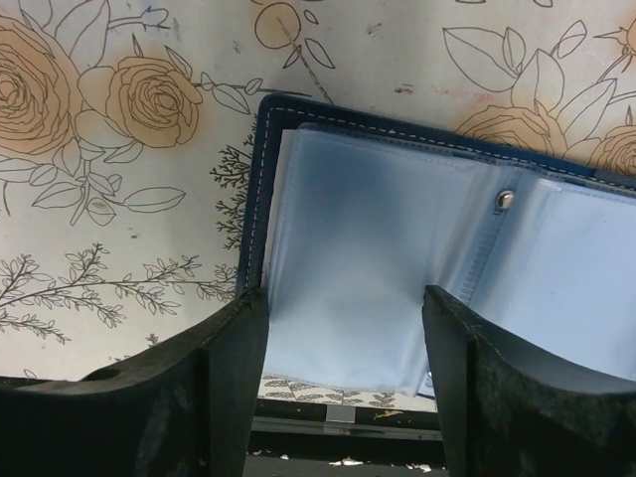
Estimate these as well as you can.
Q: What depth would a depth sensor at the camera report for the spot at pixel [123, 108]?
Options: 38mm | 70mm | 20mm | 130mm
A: 130mm
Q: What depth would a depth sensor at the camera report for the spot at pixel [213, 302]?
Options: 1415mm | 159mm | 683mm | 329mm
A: 159mm
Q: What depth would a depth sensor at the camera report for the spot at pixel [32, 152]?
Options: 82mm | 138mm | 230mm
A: 138mm
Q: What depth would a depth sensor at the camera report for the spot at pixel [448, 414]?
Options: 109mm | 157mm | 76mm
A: 109mm
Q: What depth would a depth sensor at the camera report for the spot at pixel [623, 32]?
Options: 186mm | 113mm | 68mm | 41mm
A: 113mm
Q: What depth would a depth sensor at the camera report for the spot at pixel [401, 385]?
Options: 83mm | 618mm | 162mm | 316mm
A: 162mm
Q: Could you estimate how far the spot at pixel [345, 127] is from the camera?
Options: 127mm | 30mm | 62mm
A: 127mm
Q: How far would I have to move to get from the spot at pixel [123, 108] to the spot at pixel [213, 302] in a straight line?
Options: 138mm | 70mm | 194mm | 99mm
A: 70mm
